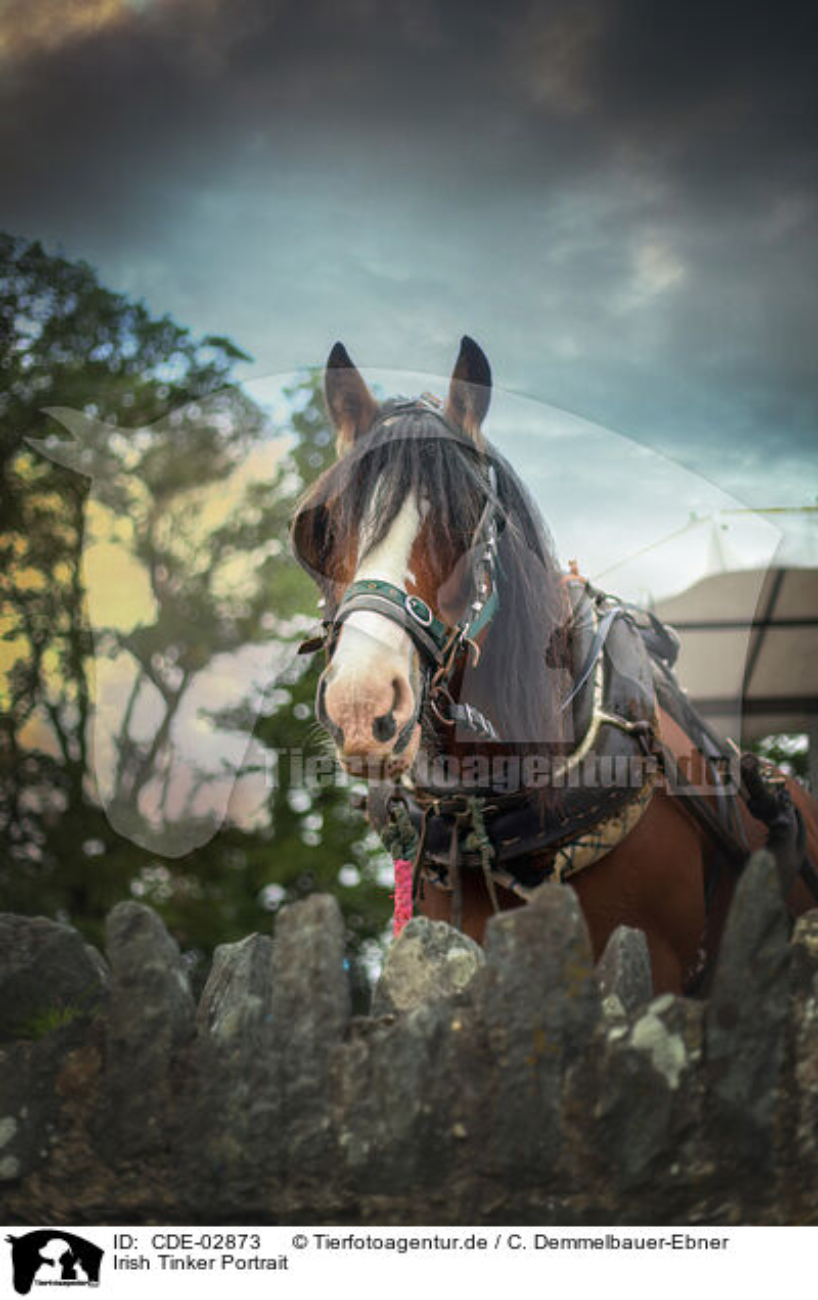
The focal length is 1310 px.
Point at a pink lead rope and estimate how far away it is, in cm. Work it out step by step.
Pixel: (401, 894)
Edge pixels: (395, 937), (403, 859)
Span in the image = √((403 - 395)² + (937 - 859)²) = 78 px
Actual span ≈ 14.2 cm
Depth = focal length × actual span / span in the image = 1310 × 14.2 / 78 = 238.5 cm
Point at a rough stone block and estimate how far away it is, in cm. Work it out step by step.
Pixel: (749, 1020)
Edge pixels: (741, 1168), (761, 853)
Span in the image = √((761 - 741)² + (1168 - 853)²) = 316 px
Actual span ≈ 38.0 cm
Depth = focal length × actual span / span in the image = 1310 × 38.0 / 316 = 157.5 cm
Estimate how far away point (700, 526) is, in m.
2.263
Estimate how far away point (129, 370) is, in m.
2.514
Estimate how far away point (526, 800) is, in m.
2.150
